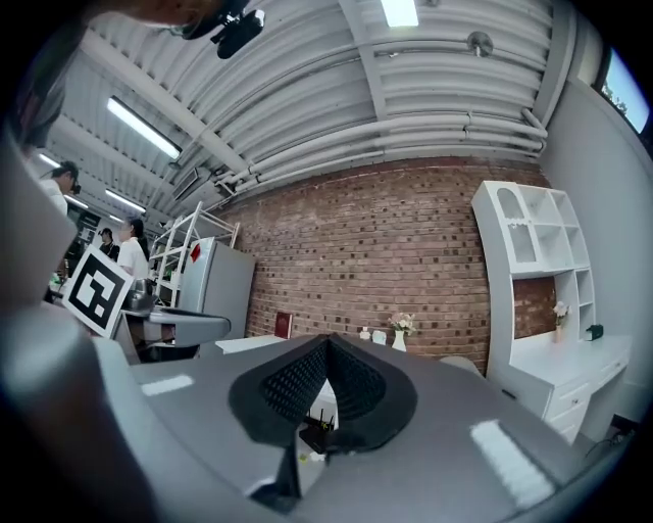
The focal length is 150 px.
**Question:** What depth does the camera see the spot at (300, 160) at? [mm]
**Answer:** 1514

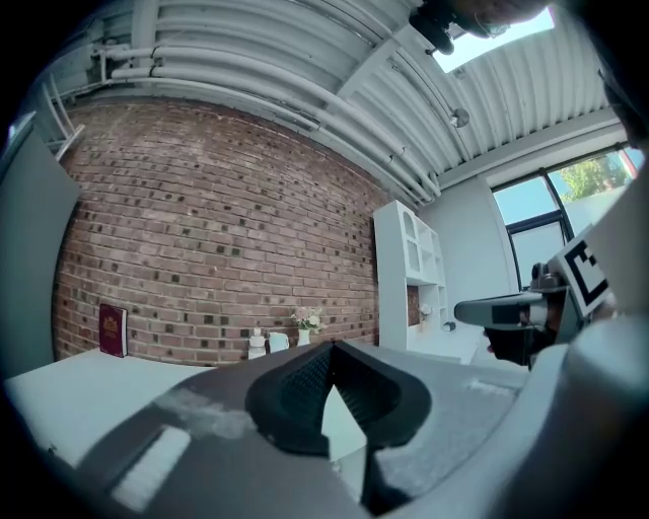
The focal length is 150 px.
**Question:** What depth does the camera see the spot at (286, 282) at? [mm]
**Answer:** 847

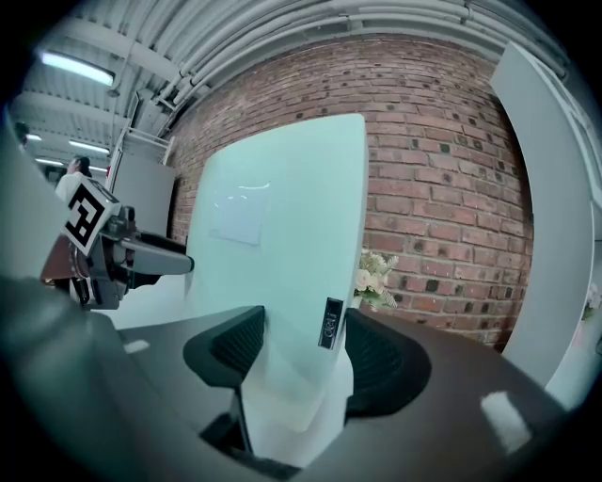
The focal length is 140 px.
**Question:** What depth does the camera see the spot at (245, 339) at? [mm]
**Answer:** 67

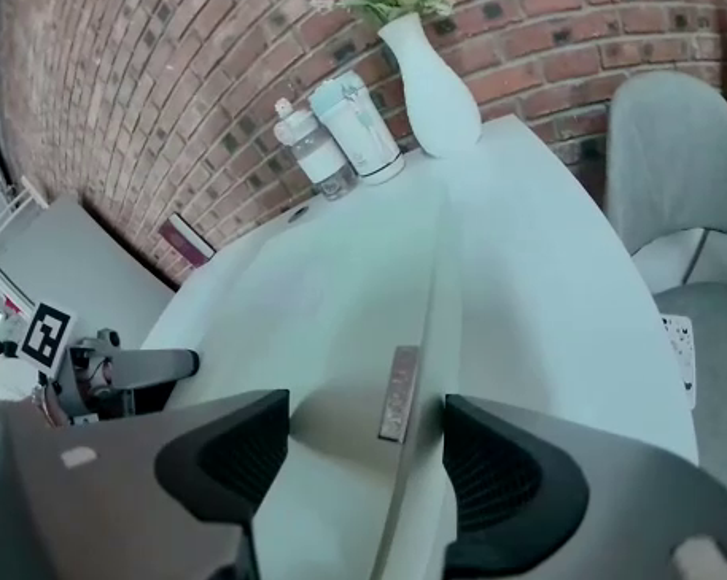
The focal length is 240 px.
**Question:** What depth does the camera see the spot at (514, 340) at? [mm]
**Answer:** 132

